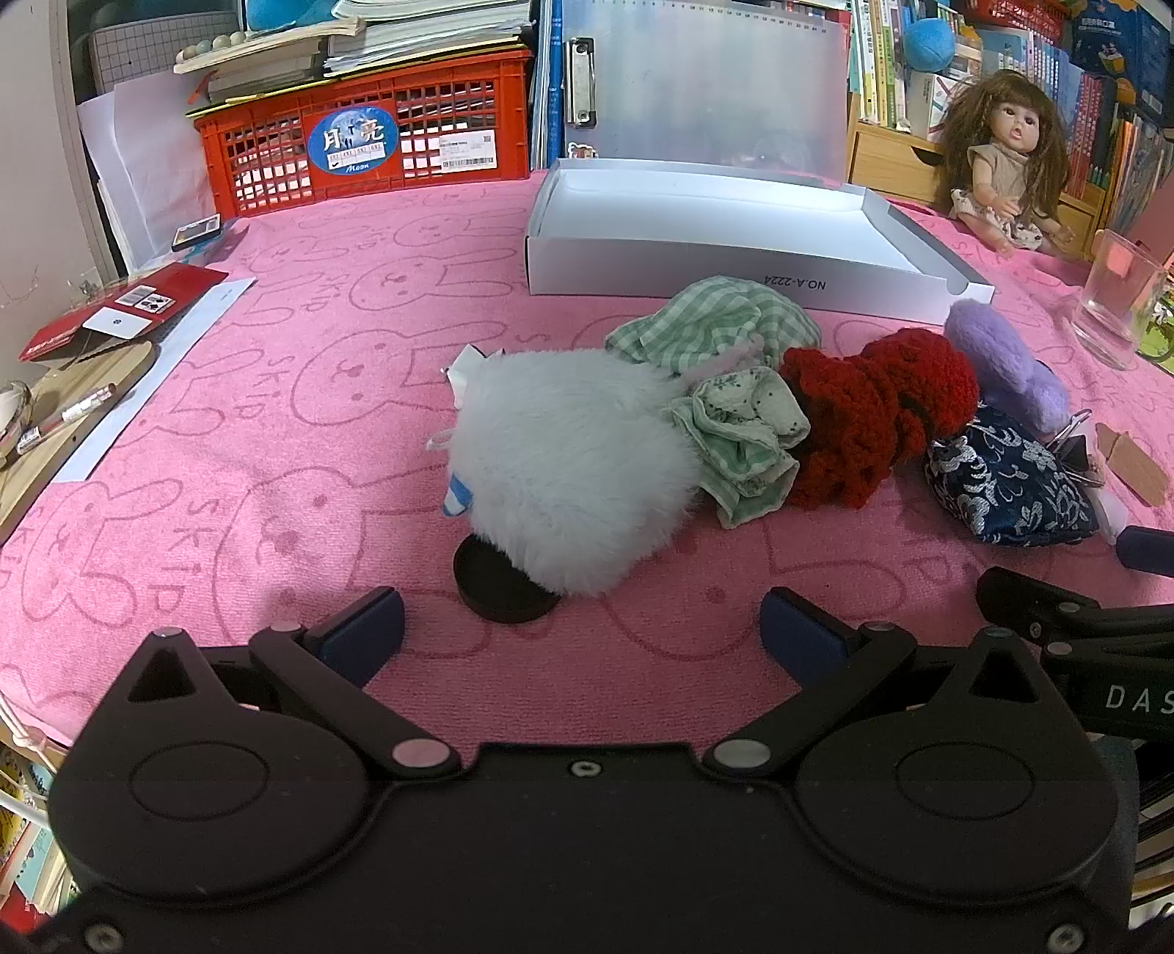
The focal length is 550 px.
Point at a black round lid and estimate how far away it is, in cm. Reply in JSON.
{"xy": [500, 588], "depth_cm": 15.5}
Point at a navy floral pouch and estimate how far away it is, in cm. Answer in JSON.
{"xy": [1013, 485], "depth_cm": 14.8}
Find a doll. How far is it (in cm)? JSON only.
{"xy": [1006, 162], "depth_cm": 43.0}
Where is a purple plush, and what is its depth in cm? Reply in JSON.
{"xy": [1006, 360], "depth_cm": 17.8}
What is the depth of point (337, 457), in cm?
20.1
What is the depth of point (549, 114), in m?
0.50
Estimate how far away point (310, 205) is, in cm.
50.3
